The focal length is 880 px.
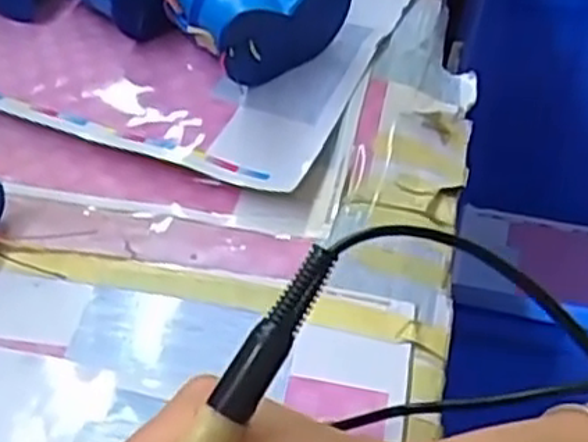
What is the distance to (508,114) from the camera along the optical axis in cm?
103.4

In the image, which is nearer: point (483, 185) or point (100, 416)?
point (100, 416)

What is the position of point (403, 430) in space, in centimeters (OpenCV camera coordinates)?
(4.9, 9.3, 39.0)

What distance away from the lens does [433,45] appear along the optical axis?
59.3cm

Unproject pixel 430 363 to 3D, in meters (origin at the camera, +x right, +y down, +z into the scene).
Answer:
(0.067, 0.070, 0.429)

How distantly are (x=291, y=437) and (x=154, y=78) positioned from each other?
333 millimetres

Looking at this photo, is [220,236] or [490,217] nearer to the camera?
[220,236]

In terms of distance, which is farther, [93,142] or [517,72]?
[517,72]

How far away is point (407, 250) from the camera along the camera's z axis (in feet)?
1.566

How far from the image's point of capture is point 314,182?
19.76 inches

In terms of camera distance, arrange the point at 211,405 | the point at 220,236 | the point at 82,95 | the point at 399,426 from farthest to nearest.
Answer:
the point at 82,95 > the point at 220,236 > the point at 399,426 > the point at 211,405

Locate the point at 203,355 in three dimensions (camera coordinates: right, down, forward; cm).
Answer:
(-4.3, 6.3, 41.8)

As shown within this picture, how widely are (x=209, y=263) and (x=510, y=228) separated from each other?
0.719m

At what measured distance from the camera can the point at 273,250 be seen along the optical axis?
0.468 metres

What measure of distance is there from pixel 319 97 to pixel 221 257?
0.129 meters

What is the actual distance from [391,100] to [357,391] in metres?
0.202

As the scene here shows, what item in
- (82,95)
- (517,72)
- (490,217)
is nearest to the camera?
(82,95)

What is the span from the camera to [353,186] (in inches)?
19.93

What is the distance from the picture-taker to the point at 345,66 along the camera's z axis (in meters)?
0.565

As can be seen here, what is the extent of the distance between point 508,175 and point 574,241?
12.4 centimetres

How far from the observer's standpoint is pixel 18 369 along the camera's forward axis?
41.7cm

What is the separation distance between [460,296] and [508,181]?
53.4cm

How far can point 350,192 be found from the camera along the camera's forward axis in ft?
1.663
